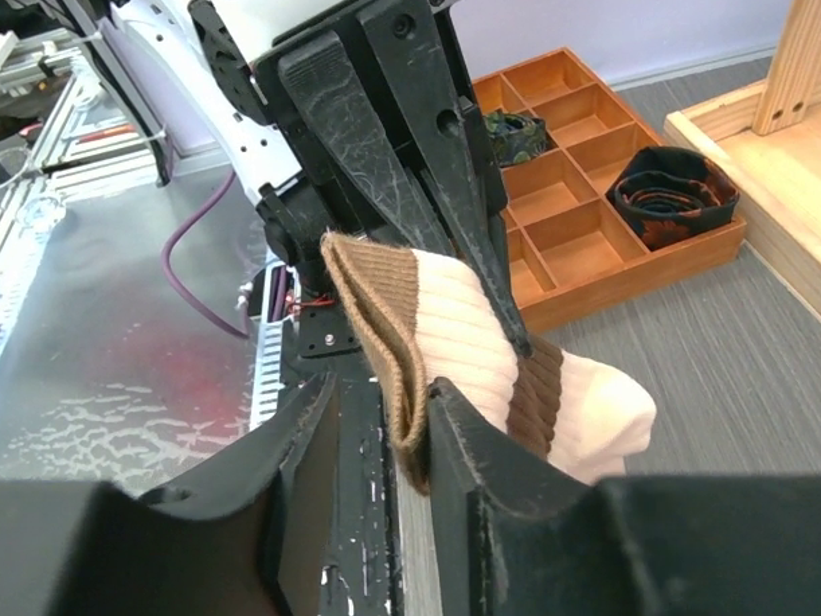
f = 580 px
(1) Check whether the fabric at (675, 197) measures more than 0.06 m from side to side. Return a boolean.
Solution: True
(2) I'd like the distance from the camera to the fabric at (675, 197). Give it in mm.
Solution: 538 mm
